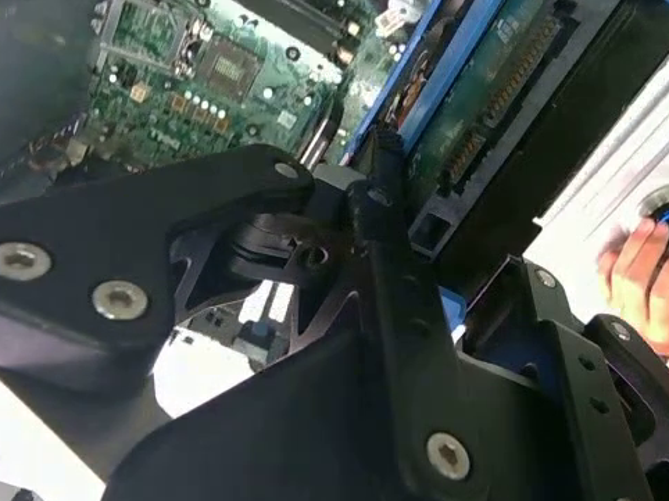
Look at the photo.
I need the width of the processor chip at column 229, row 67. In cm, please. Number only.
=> 4.1
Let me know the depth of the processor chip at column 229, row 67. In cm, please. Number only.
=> 42.8
